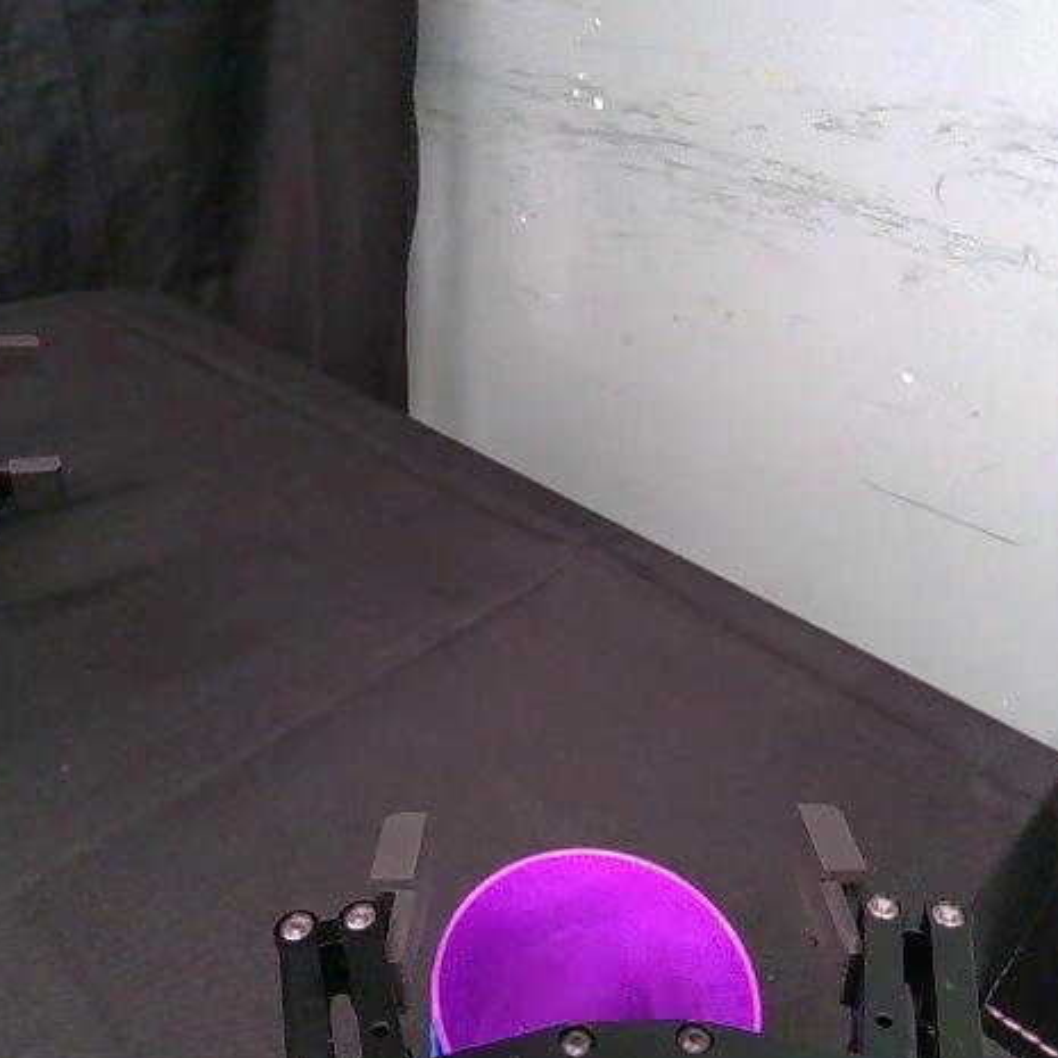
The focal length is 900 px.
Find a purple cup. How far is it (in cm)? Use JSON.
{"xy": [579, 933], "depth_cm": 20.7}
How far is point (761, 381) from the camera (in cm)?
72.8
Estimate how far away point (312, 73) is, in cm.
78.5
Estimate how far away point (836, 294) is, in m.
0.656
